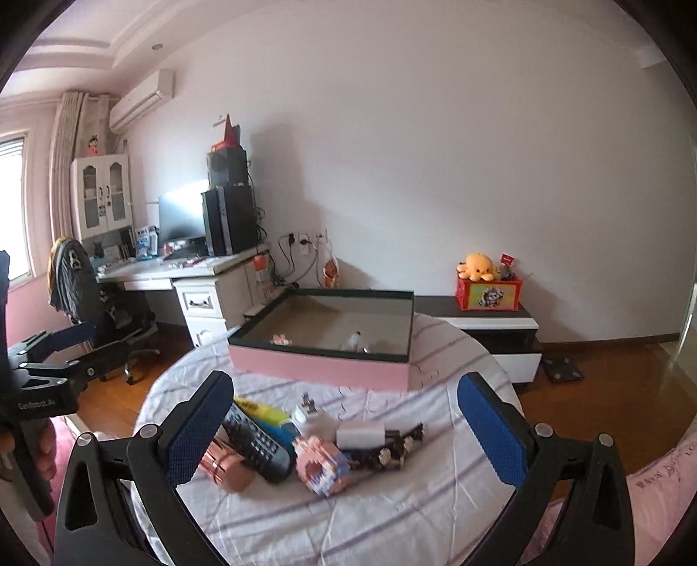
The z-distance from the camera to the point at column 130, row 276 is 1.3 m.
The scene depth at the point at column 445, row 212 is 1.3 m.
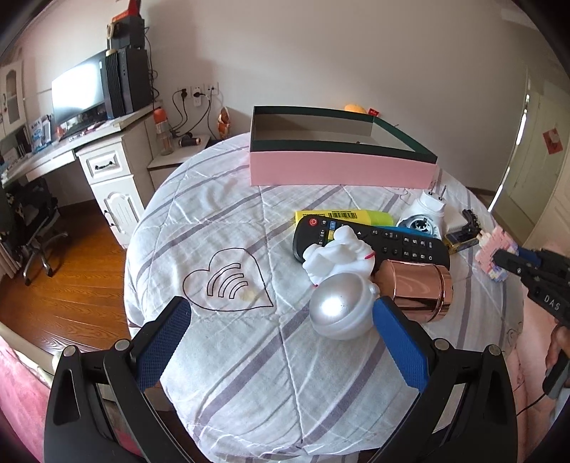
The z-distance from the camera to the point at column 369, row 359 is 0.1 m.
